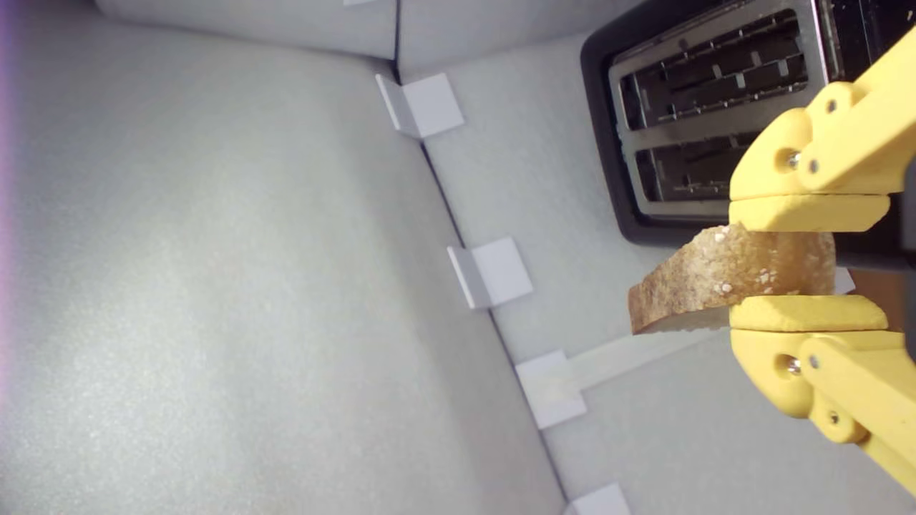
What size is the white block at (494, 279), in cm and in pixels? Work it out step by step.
Physical span: about 7.4 cm
Edge pixels: (481, 246), (503, 302)
Span in the image = sqrt((503 - 481)^2 + (302 - 246)^2) = 60 px
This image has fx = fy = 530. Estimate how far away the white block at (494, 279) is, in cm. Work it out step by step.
Distance from the camera = focal length * physical span / span in the image = 530 * 7.4 / 60 = 65.4 cm
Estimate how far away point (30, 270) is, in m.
0.344
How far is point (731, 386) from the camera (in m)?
0.656
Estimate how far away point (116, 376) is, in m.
0.347
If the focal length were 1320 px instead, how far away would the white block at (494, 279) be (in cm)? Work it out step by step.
Distance from the camera = focal length * physical span / span in the image = 1320 * 7.4 / 60 = 162.8 cm
